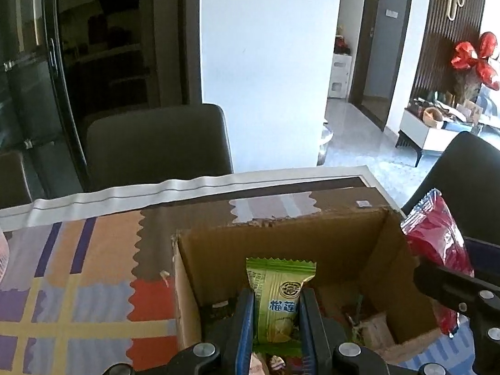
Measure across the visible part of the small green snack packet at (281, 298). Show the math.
Physical size ~ 3.6 cm
Edge pixels: (281, 259), (281, 342)
Size in pixels = 342 - 259 = 83 px
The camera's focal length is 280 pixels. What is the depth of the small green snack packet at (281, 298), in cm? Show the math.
Distance from the camera = focal length * physical size / size in pixels = 280 * 3.6 / 83 = 12.1 cm
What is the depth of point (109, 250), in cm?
40.8
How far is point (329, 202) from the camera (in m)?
0.528
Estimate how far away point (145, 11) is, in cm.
95.7
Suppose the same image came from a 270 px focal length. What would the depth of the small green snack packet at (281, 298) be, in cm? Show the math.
Distance from the camera = focal length * physical size / size in pixels = 270 * 3.6 / 83 = 11.7 cm
